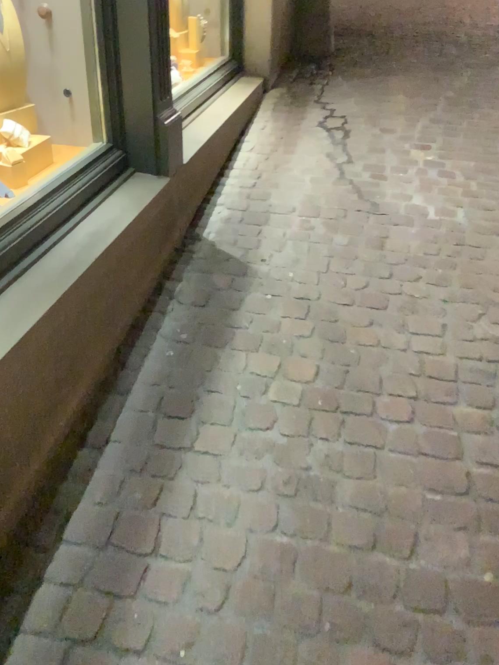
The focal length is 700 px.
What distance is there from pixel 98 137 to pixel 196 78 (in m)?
1.24

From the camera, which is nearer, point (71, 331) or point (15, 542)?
point (15, 542)

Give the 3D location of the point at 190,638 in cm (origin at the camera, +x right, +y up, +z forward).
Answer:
(-11, -57, 133)

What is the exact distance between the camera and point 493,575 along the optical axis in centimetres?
144

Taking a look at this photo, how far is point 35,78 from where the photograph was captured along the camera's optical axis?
7.77ft

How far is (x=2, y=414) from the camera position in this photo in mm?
1432

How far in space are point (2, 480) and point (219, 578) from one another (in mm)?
496

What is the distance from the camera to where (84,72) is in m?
2.29

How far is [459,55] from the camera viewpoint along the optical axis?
16.1ft

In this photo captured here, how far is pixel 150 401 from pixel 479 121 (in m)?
2.74

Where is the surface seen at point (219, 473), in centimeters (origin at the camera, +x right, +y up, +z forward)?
(-7, -33, 167)

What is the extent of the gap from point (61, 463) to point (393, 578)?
2.68ft

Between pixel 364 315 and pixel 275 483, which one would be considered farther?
pixel 364 315

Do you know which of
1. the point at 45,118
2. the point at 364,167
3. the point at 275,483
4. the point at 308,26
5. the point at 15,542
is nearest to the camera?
the point at 15,542

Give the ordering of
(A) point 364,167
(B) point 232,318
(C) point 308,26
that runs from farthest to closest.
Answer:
(C) point 308,26
(A) point 364,167
(B) point 232,318

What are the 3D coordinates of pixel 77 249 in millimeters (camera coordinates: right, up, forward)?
(-454, 219, 1846)

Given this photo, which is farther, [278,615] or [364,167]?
[364,167]

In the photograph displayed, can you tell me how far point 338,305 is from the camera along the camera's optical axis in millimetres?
2244

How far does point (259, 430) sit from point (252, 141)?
6.63 feet

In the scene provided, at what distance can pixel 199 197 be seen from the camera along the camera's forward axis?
2.79m

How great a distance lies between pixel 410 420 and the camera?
1814mm

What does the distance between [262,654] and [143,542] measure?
1.15 ft

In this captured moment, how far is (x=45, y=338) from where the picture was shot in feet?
5.19
